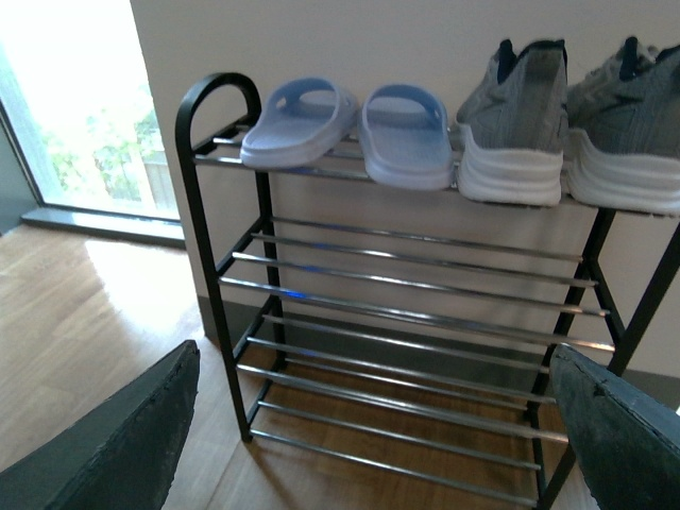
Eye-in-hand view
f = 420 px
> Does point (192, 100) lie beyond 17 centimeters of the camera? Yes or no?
Yes
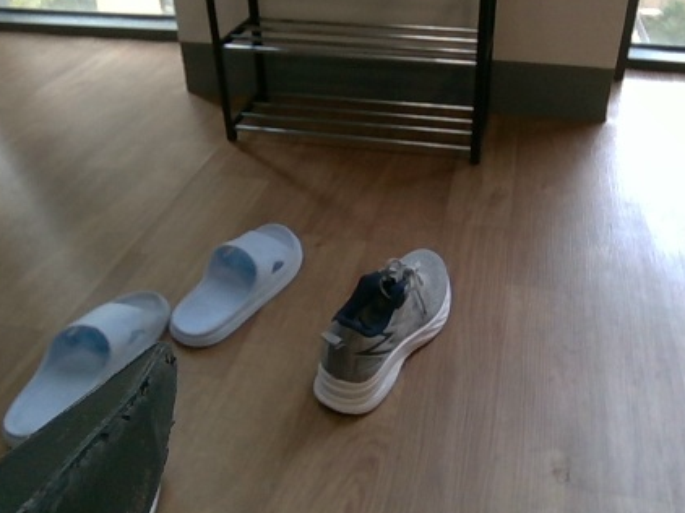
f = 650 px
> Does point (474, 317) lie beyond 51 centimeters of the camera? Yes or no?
Yes
